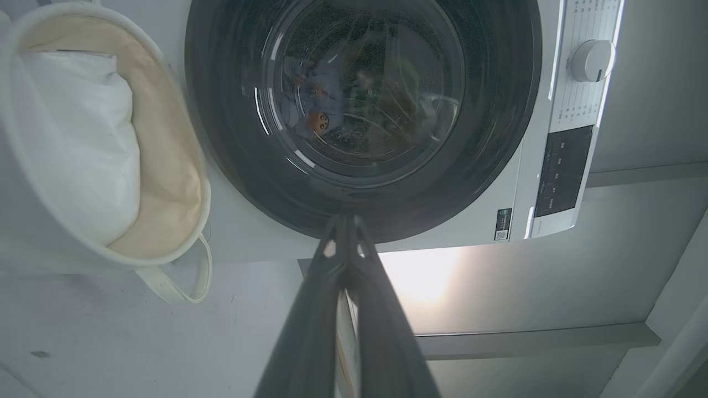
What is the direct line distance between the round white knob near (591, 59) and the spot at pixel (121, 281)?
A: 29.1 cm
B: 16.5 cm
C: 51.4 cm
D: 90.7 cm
D
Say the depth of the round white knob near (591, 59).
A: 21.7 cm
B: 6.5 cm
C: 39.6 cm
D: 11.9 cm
C
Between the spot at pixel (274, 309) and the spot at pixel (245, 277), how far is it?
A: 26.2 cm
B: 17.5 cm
A
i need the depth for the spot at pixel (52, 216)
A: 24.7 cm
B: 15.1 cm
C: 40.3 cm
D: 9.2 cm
A
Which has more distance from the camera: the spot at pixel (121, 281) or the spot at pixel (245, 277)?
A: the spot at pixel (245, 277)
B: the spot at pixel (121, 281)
A
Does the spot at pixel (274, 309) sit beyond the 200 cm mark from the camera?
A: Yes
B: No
B
